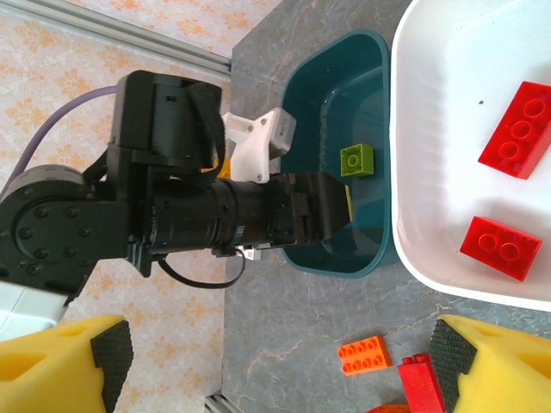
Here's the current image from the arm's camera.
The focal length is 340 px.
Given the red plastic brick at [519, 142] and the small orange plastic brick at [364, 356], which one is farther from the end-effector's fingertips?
small orange plastic brick
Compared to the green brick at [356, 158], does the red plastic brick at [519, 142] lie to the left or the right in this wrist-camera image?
right
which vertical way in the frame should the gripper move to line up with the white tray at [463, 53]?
up
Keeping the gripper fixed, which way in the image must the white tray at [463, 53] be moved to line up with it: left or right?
left
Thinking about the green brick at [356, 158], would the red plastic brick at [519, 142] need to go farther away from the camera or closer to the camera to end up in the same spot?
farther
